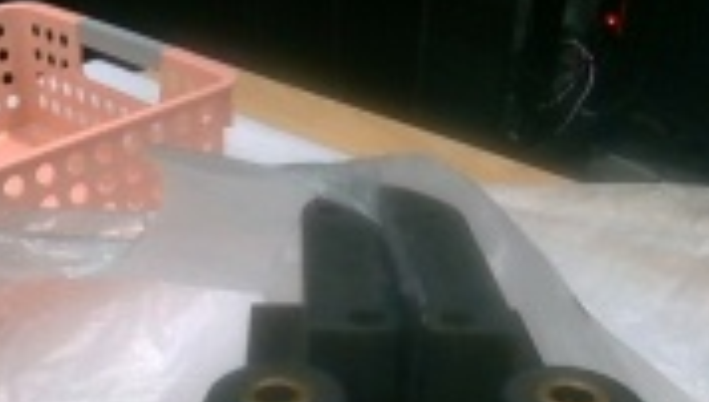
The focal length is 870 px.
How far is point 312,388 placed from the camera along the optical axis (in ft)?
0.24

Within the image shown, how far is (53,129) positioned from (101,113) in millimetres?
56

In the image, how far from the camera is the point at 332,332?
79 mm

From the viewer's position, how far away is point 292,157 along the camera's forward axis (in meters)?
0.53

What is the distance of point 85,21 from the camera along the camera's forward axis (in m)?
0.50

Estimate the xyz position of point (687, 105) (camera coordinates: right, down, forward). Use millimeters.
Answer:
(740, -212, 1993)

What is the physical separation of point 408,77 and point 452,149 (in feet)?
3.84

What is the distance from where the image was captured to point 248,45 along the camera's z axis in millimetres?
1548

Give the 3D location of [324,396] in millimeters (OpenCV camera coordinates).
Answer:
(-3, 16, 71)

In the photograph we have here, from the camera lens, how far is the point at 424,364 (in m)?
0.08

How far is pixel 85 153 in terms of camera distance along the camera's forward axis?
0.37 m

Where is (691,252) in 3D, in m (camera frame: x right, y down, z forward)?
(0.121, 0.019, 0.319)

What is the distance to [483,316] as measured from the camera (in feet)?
0.27

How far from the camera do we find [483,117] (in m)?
1.92
